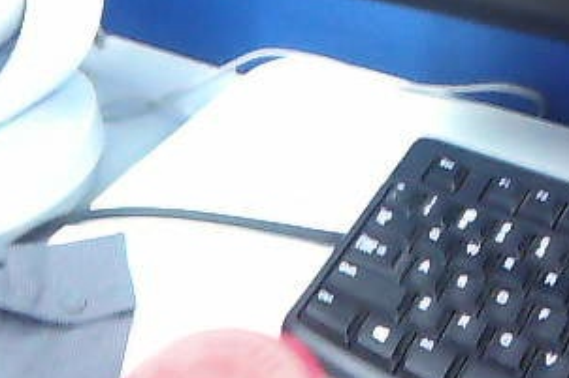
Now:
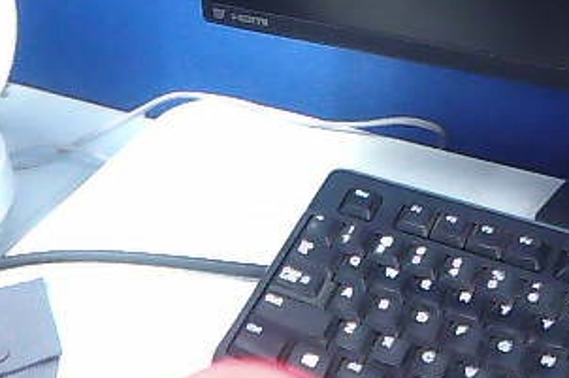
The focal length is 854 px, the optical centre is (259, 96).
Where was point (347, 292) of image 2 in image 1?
[424, 266]
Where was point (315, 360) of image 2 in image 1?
[386, 334]
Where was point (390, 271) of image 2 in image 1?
[472, 248]
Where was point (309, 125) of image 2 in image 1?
[400, 87]
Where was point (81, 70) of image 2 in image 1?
[175, 24]
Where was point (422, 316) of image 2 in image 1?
[503, 297]
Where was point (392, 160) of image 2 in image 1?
[485, 129]
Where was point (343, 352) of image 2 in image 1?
[416, 328]
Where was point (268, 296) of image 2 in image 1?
[342, 265]
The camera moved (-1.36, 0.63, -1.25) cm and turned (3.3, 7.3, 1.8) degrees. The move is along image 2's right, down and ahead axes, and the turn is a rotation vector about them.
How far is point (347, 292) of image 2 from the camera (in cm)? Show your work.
In image 1: (424, 266)
Lens distortion: small
Without the rotation = (424, 266) rotated by (-3.3, -7.3, -1.8) degrees = (321, 311)
Disparity in x = 321 - 347 = -26 px
Pixels from centre = 321 - 259 = 62 px
Depth = (focal length * move right - pixels from centre * move ahead) / disparity = (854 * (-1.36) - 62 * (-1.25)) / (-26) = (-1161.44 - (-77.5)) / (-26) = -1083.94 / (-26) = 41.7 cm
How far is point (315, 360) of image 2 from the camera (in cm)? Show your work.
In image 1: (386, 334)
Lens distortion: small
Without the rotation = (386, 334) rotated by (-3.3, -7.3, -1.8) degrees = (286, 382)
Disparity in x = 286 - 315 = -29 px
Pixels from centre = 286 - 259 = 27 px
Depth = (focal length * move right - pixels from centre * move ahead) / disparity = (854 * (-1.36) - 27 * (-1.25)) / (-29) = (-1161.44 - (-33.75)) / (-29) = -1127.69 / (-29) = 38.9 cm
